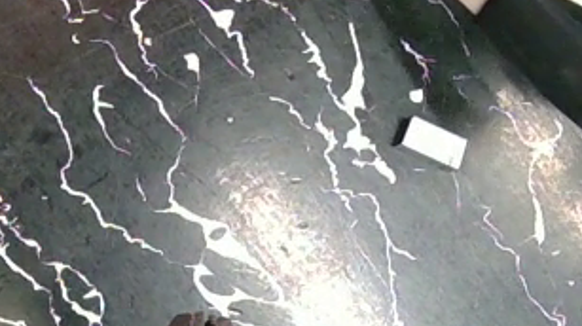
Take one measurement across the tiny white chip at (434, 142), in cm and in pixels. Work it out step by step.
Real size ≈ 2.4 cm
Edge pixels: (408, 130), (461, 155)
Size in the image = √((461 - 408)² + (155 - 130)²) = 59 px
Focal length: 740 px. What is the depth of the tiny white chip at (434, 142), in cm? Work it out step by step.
Distance = focal length · real size / size in the image = 740 · 2.4 / 59 = 30.1 cm
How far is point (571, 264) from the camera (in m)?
0.304
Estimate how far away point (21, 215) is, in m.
0.273
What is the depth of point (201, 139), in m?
0.282
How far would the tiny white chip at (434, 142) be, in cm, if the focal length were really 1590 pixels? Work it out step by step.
Distance = focal length · real size / size in the image = 1590 · 2.4 / 59 = 64.7 cm
